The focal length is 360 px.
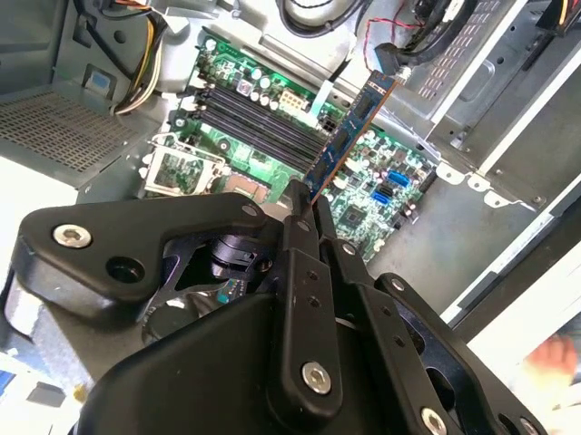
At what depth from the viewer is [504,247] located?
0.245 metres

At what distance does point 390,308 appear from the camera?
0.311 ft

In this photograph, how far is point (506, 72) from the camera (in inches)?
12.40

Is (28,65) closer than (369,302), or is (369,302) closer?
(369,302)

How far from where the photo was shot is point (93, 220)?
0.255 ft

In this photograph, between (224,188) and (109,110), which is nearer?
(109,110)

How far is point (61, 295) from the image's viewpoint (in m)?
0.065

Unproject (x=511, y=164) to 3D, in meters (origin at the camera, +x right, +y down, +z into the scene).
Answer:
(0.171, -0.040, 0.274)

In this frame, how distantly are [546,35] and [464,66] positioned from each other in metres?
0.174

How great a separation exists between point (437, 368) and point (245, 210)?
7.2 cm

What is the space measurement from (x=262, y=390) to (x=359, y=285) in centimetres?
4.6

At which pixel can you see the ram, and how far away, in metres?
[349,136], 0.153 metres

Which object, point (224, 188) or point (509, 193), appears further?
point (224, 188)

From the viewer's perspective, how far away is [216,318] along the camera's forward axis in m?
0.073

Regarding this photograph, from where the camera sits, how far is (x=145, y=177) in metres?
0.325

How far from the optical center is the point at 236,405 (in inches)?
2.28

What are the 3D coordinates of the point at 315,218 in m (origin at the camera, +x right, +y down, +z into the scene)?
(0.011, 0.001, 0.146)

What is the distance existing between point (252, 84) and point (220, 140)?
0.196ft
